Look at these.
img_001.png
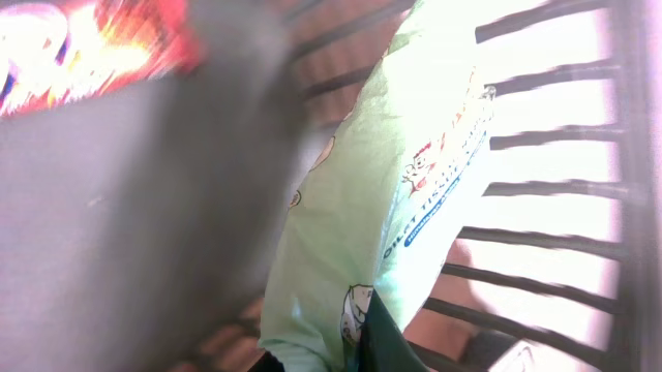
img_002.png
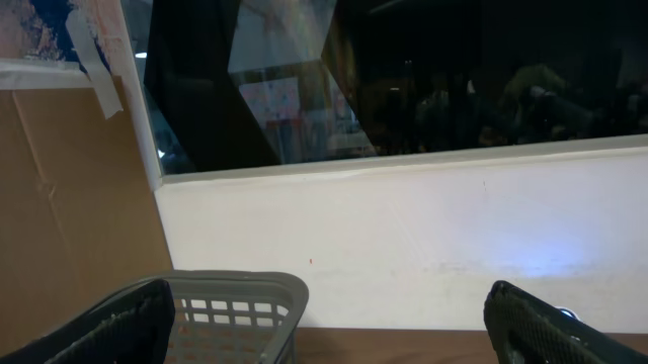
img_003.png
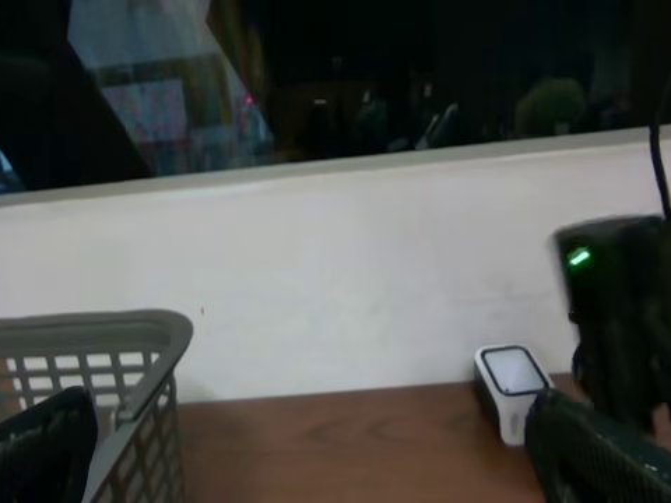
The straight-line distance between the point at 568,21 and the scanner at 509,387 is 509 mm.
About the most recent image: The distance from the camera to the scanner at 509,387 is 624 mm.
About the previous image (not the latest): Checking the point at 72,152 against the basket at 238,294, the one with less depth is the basket at 238,294.
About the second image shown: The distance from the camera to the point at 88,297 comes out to 562 mm.
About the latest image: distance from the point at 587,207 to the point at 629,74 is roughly 194 mm
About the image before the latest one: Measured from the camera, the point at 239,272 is 459 mm away.
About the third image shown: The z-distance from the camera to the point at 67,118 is 648 mm.
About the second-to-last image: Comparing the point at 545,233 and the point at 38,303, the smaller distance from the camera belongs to the point at 38,303.
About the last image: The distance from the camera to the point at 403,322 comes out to 724 mm.
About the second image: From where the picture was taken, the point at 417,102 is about 630 mm away.
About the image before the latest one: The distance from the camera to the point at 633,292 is 608 mm.
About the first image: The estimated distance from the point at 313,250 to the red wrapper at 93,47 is 217 mm.
